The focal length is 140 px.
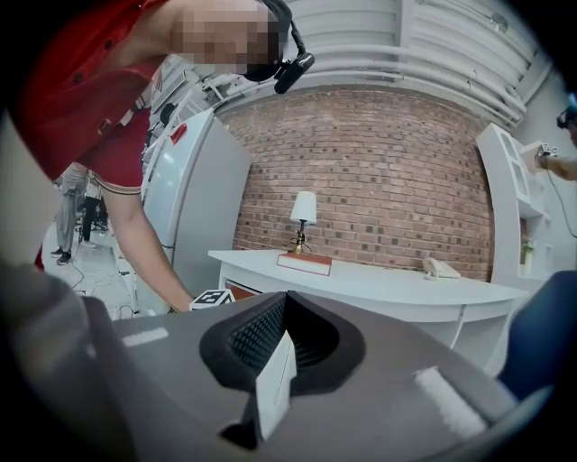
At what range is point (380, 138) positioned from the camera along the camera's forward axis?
852mm

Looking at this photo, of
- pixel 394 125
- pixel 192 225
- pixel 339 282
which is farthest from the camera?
pixel 394 125

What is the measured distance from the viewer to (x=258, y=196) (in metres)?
1.133

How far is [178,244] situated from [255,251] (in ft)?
1.407

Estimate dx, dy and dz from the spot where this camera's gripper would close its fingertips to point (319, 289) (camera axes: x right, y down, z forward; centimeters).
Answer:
(8.1, 10.0, 21.4)

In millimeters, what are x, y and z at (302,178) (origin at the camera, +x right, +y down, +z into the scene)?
(97, -390, 1024)

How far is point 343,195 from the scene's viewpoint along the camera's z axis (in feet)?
2.975

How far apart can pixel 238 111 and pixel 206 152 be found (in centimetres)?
140.0

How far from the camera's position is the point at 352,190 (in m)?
0.893

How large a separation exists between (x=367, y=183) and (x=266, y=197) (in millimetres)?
783

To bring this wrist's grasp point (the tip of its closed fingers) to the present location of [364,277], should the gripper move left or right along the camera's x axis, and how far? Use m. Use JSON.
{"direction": "right", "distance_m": 0.285}

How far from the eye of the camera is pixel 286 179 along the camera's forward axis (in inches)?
42.04

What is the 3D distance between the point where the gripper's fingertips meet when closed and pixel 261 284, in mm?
344

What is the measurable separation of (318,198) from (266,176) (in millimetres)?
505

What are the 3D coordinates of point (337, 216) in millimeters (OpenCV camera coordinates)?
(327, -83, 906)

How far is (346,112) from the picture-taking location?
96.8cm

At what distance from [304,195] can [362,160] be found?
0.564 meters

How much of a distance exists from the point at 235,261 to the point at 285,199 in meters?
0.728

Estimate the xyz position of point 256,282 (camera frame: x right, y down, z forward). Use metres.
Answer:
(-0.110, 0.179, 0.421)

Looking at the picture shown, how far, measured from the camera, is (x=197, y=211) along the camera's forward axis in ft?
2.337

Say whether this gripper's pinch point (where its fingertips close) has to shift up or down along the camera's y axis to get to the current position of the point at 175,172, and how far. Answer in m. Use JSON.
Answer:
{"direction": "up", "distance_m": 0.363}

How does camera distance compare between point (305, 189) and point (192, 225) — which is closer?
point (192, 225)

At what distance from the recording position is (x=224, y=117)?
1.540m

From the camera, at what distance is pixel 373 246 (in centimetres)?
80.3

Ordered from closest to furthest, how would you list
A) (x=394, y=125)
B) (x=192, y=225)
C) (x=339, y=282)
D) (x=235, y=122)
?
(x=339, y=282)
(x=192, y=225)
(x=394, y=125)
(x=235, y=122)

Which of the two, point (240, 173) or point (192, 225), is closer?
point (192, 225)

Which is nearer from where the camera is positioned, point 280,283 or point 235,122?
point 280,283
